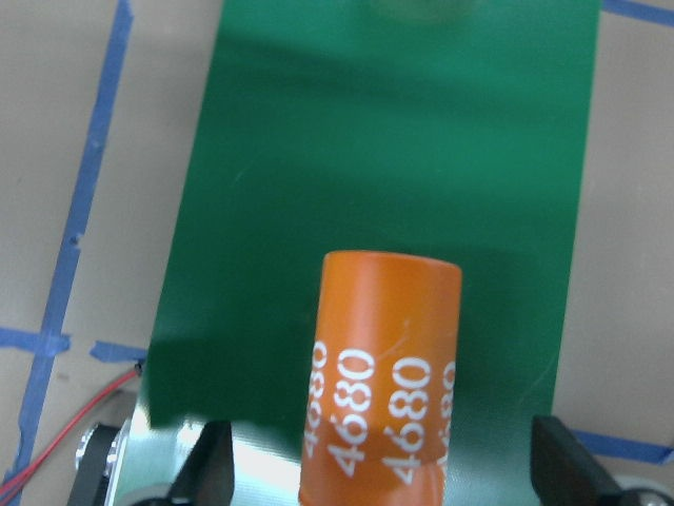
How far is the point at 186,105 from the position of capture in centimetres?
25.9

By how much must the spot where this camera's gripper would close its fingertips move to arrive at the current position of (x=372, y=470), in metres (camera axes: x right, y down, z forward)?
(-0.003, 0.004, -0.022)

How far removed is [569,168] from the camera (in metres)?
0.19

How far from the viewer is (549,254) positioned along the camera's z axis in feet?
0.61

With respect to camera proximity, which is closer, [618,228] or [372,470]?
[372,470]

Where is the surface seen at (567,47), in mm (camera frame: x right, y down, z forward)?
(90, -82, 194)

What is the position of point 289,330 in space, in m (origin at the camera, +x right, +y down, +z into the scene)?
(-0.018, 0.027, 0.176)

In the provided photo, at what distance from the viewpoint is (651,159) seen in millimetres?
270

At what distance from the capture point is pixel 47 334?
0.24 meters

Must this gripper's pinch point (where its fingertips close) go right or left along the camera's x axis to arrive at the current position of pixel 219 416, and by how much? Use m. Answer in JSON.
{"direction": "left", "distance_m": 0.055}

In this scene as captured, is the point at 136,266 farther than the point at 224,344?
Yes

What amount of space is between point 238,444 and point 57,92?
8.13 inches

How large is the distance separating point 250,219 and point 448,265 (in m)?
0.07

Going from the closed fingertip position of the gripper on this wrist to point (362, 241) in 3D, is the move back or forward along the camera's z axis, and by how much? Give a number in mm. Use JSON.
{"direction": "forward", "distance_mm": 20}

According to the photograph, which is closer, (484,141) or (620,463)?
(484,141)

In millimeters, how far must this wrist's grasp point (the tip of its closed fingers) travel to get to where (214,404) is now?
58

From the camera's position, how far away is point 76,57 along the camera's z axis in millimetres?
258

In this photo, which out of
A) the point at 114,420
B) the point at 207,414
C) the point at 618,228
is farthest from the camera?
the point at 618,228

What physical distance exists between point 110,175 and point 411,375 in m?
0.19

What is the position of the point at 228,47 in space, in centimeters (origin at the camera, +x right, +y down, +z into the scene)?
(-4.2, -7.8, 18.4)

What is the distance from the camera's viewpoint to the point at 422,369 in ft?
0.47

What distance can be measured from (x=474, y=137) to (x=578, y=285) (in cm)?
12.1

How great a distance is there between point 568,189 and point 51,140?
0.815 ft

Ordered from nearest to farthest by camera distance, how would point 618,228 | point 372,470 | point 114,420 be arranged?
point 372,470, point 114,420, point 618,228

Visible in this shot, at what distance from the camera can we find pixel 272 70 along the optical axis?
0.18 metres

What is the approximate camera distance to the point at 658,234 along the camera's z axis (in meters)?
0.27

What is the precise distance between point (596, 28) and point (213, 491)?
0.22m
